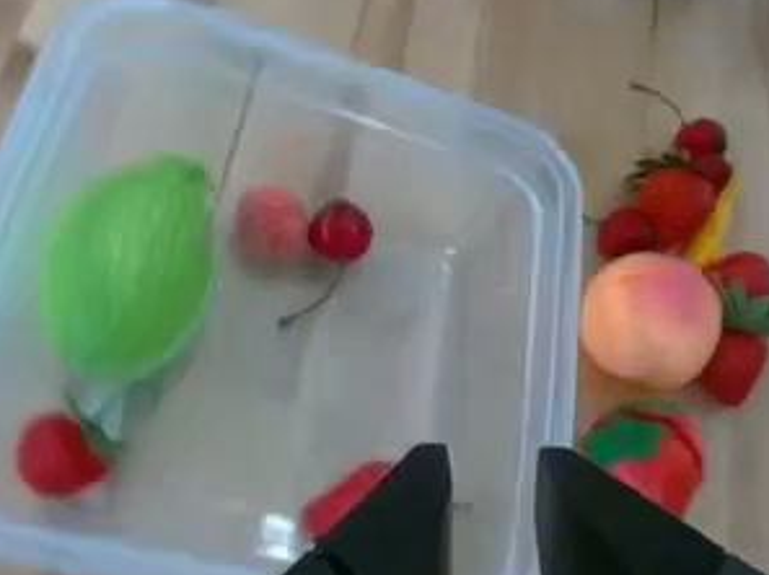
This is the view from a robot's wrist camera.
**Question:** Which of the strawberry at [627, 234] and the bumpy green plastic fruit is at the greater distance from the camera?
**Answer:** The strawberry, it's more distant.

